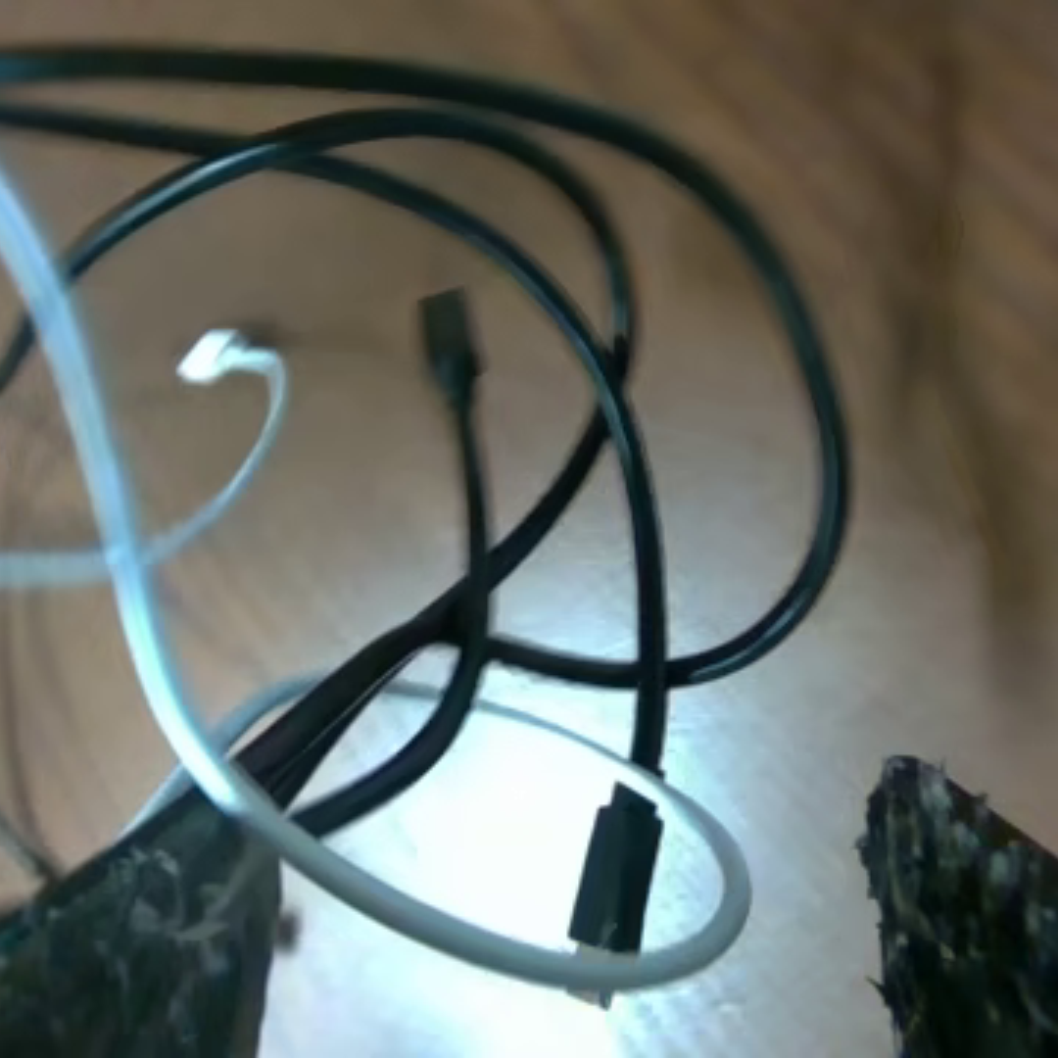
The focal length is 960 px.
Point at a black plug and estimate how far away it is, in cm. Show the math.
Pixel: (445, 307)
Edge pixels: (439, 295), (463, 407)
Size in the image = √((463 − 439)² + (407 − 295)²) = 115 px
Real size ≈ 3.2 cm
Depth = focal length × real size ÷ size in the image = 960 × 3.2 ÷ 115 = 26.7 cm
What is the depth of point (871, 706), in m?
0.21
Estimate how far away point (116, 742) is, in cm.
30.7
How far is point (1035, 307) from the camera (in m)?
0.20
